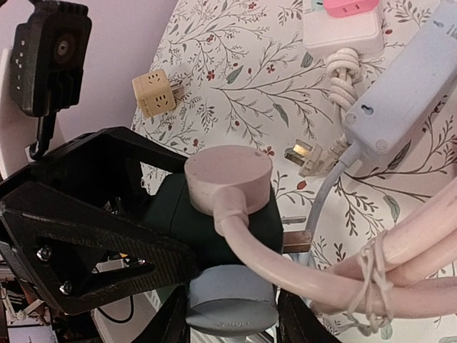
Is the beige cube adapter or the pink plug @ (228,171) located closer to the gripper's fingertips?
pink plug
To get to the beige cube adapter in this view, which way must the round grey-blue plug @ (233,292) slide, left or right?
left
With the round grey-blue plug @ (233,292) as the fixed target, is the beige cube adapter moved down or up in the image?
down
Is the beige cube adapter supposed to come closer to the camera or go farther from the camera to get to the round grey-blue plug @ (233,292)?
closer
